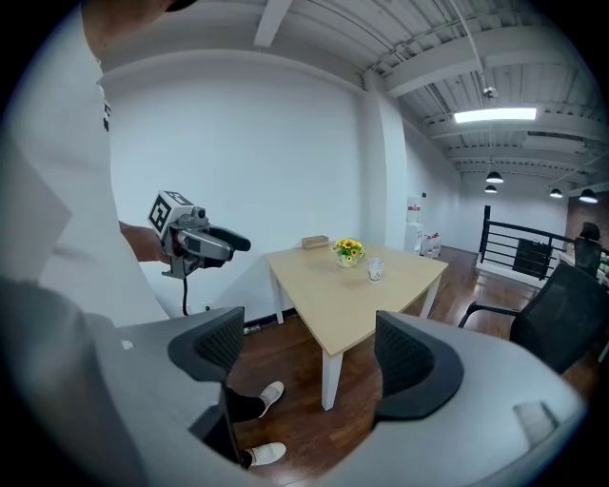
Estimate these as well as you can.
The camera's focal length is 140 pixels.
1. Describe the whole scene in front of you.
You are in a bright indoor space with white walls, a dark wooden floor and a light wood table holding yellow flowers, a small box and a clear cup. To the left, a person in white holds a gripper device with a patterned cube on it. To the right are a black office chair and a dark railing, with lamps hanging from the ceiling.
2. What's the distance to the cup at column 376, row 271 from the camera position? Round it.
65 centimeters
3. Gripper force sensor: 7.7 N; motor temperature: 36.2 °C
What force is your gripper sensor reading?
My gripper force sensor reads 7.7 N.
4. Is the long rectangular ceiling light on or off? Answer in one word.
On
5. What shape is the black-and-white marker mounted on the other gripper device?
It is a cube.
